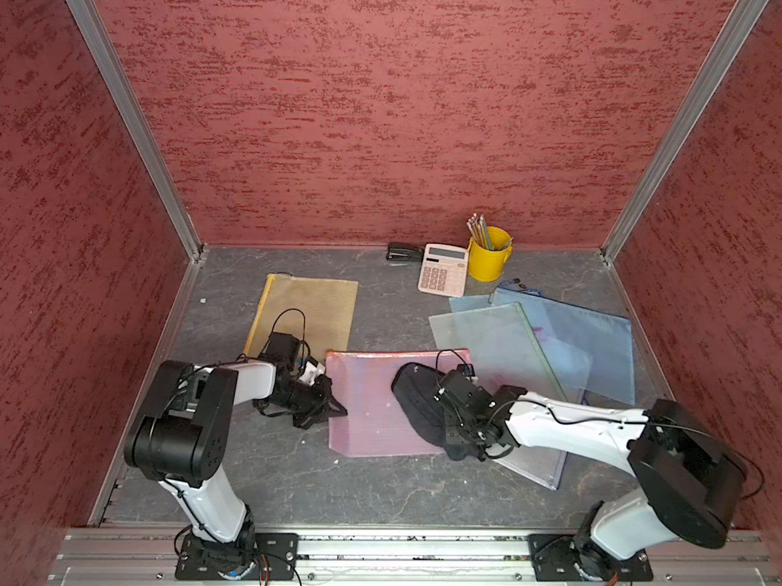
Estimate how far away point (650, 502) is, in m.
0.470
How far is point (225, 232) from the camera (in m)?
1.225
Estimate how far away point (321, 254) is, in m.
1.226
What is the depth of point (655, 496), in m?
0.459
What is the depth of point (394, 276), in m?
1.172
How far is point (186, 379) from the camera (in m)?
0.545
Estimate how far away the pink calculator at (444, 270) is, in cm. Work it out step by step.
Real size ≈ 12.6 cm
Edge pixels: (420, 268), (468, 273)
Apparent size = √((468 − 420)² + (273 − 268)²) = 48 px
Focal length ≈ 440 px
Distance from the camera = focal length × real size / apparent size = 440 × 12.6 / 48 = 115.5 cm
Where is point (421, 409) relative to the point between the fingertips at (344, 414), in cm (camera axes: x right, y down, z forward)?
16.2, -1.2, -0.6
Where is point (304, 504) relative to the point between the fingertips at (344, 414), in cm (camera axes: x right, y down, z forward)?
-6.4, 13.5, -11.0
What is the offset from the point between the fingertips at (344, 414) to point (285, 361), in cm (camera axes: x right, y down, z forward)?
-9.8, -13.3, -11.8
